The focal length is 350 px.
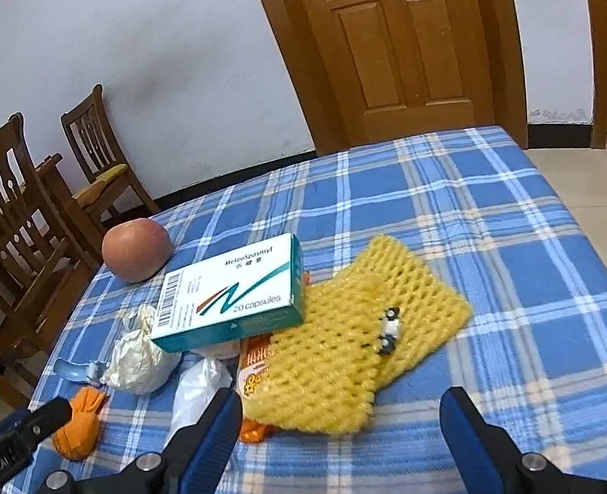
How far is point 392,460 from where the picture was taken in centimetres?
13.6

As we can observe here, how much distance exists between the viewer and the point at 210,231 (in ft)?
1.226

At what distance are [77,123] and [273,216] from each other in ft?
6.174

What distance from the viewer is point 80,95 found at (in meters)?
1.516

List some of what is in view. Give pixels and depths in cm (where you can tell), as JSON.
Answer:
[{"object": "yellow foam net", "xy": [349, 351]}, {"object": "medicine box", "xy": [230, 299], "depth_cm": 17.2}]

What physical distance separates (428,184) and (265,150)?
144.4 cm

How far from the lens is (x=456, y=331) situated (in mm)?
176

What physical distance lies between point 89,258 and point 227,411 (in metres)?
1.147

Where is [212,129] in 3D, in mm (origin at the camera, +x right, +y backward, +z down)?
(-452, -1607, -584)

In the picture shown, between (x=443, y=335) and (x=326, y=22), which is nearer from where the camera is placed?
(x=443, y=335)

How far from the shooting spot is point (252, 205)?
38.1 cm

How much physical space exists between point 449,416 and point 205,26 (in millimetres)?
1638

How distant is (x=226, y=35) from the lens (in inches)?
50.67

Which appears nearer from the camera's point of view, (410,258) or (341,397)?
(341,397)

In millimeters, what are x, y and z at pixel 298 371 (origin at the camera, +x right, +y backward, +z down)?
(-3, -144, 54)

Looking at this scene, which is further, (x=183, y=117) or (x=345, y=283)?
(x=183, y=117)

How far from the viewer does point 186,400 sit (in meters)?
0.174

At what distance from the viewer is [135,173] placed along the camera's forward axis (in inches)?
71.82
